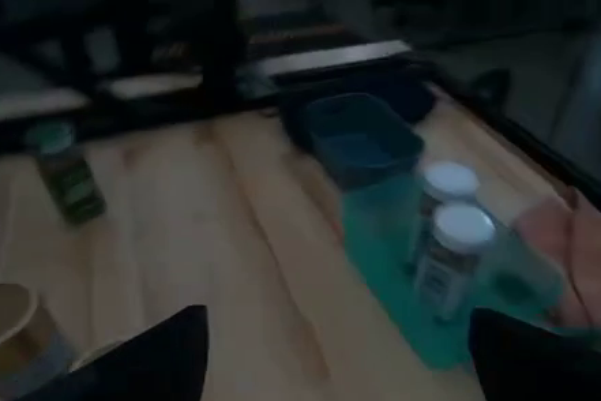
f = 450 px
> What gripper opening do I need for the green-lidded jar at pixel (x=51, y=138)?
~0.043 metres
> Tell me the width of the white-lidded jar at pixel (x=462, y=225) in the real world.
~0.041 metres
> wondering how long the green-lidded jar at pixel (x=51, y=138) is
~0.110 metres
